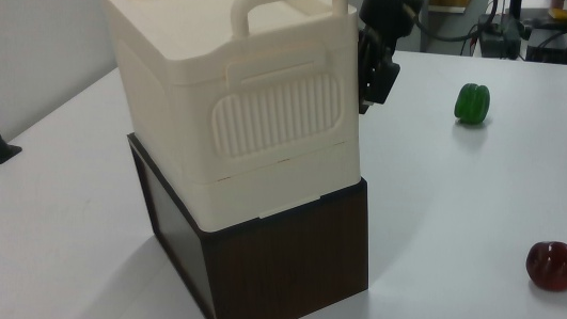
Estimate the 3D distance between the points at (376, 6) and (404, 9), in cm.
3.5
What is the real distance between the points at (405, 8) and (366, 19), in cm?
5.2
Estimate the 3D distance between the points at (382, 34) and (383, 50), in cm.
2.1
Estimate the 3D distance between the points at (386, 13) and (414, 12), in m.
0.038
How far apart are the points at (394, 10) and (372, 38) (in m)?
0.066
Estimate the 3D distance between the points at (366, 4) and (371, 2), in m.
0.011
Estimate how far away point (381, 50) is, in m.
0.847
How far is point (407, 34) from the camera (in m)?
0.852
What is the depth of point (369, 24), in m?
0.840
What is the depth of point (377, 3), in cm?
82.7
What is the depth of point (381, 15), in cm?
82.8
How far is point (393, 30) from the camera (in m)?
0.837
